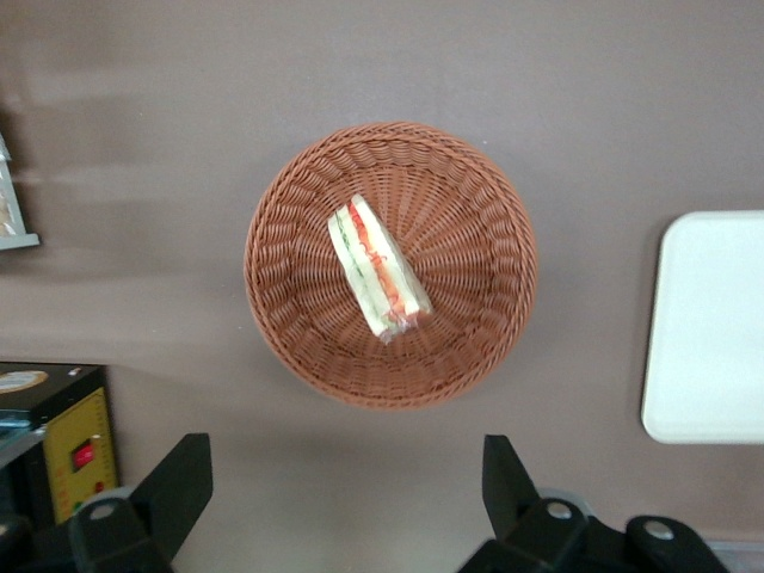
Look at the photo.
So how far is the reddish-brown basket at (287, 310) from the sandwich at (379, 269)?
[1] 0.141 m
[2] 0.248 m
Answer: 1
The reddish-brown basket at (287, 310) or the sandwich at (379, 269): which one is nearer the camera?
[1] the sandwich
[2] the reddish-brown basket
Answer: 1
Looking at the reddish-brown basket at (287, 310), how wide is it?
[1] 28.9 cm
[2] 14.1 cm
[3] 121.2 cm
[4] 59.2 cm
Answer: 1
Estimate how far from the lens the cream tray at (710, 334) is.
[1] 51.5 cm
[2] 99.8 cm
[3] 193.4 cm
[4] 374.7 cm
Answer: 1
